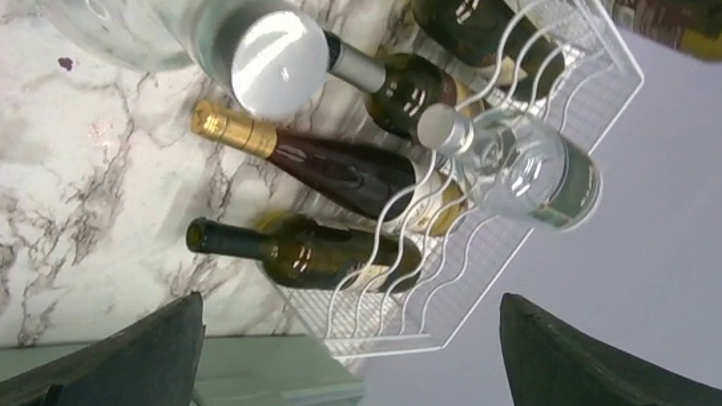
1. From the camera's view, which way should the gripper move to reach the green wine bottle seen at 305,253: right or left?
Left.
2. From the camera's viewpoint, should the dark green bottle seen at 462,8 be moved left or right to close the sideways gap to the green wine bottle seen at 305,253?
Left.
